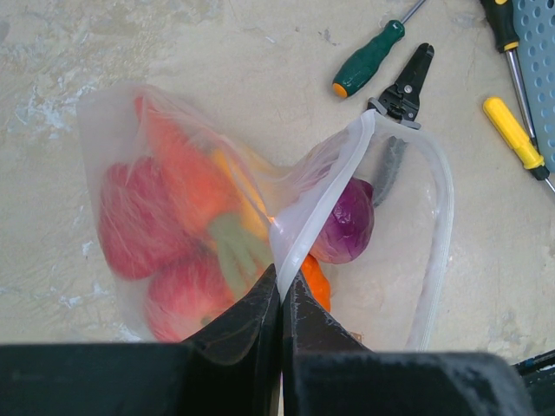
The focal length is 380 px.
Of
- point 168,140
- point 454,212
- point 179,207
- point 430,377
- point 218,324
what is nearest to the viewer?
point 430,377

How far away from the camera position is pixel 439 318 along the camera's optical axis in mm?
364

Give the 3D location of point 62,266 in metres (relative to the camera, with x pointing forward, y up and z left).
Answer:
(0.335, -0.051, 0.186)

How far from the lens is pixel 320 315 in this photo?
91mm

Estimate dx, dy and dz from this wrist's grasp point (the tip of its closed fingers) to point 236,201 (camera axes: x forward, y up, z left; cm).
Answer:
(9.0, 2.9, 2.9)

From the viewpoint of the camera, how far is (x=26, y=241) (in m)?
0.333

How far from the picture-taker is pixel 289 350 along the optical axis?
0.070 metres

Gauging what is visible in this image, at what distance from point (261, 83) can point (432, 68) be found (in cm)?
16.7

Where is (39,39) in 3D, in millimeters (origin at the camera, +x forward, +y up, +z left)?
(328, 142, 200)

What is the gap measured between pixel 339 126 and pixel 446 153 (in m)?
0.111

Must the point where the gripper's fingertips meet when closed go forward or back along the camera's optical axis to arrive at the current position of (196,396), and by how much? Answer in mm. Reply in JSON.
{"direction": "back", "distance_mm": 112}

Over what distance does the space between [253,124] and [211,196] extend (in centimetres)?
12.3

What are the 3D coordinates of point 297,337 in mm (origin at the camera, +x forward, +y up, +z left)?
(78, -27, -4)

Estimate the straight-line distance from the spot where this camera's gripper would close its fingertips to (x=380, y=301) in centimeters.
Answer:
24.1

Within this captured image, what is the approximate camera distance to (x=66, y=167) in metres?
0.333

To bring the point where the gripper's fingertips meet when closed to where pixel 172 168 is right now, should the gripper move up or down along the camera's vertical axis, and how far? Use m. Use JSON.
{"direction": "up", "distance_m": 0.052}

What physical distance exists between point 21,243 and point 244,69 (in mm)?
245

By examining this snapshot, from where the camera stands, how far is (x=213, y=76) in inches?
13.37

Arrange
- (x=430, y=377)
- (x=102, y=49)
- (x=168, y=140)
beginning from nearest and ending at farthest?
(x=430, y=377) < (x=168, y=140) < (x=102, y=49)

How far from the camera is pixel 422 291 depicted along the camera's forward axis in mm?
361

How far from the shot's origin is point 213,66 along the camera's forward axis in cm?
33.9

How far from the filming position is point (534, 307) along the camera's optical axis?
372 mm

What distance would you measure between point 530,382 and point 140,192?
0.422 meters

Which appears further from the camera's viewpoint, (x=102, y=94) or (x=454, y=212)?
(x=454, y=212)

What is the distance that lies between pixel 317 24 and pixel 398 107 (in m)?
0.108

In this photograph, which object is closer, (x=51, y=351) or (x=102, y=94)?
(x=51, y=351)

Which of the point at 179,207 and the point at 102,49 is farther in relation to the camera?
the point at 102,49
